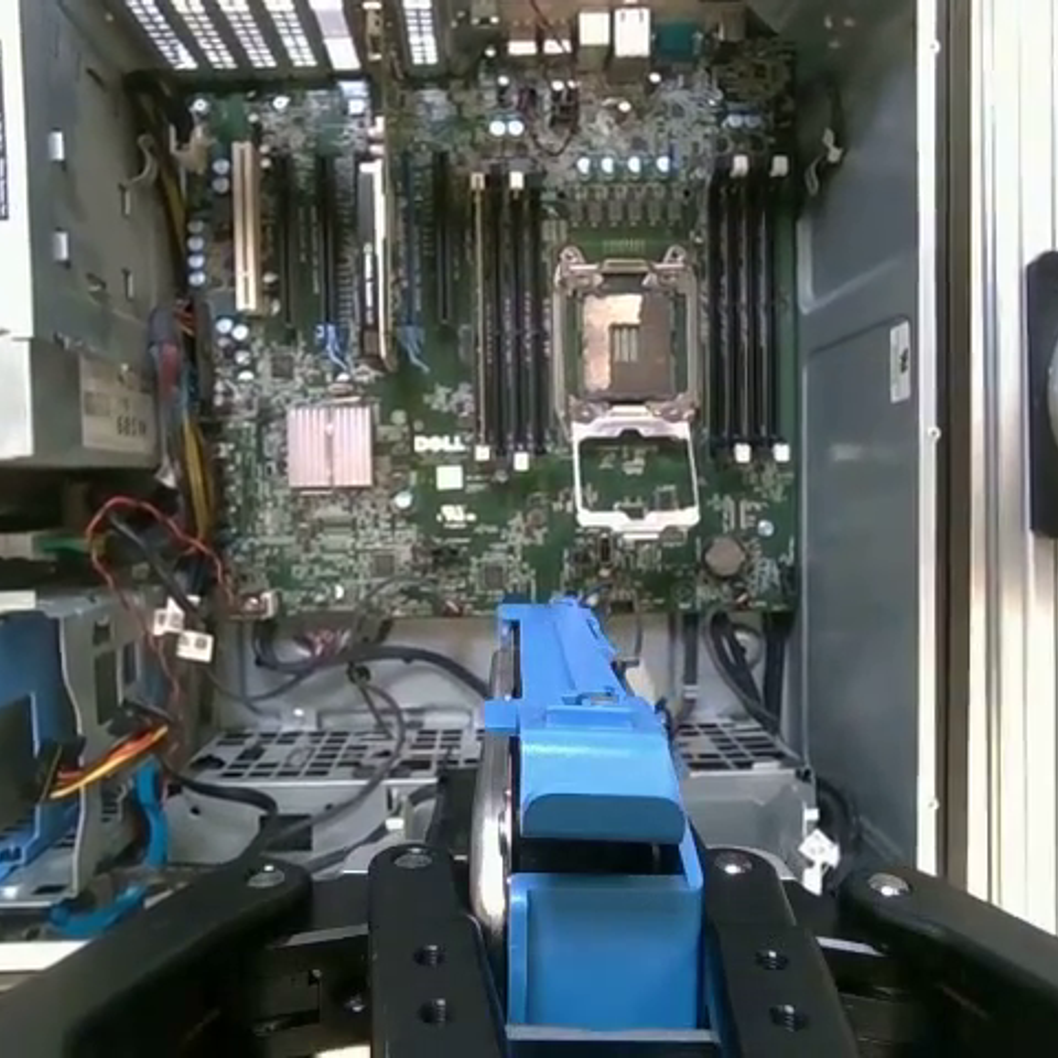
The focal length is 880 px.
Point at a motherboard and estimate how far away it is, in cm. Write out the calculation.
Position in the image: (508, 395)
Opposite edges: (489, 52), (494, 610)
Size in pixels = √((494 - 489)² + (610 - 52)²) = 558 px
Actual size ≈ 29.3 cm
Depth = focal length · actual size / size in pixels = 880 · 29.3 / 558 = 46.2 cm
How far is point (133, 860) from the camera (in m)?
0.353
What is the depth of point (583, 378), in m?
0.464
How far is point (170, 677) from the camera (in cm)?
40.9
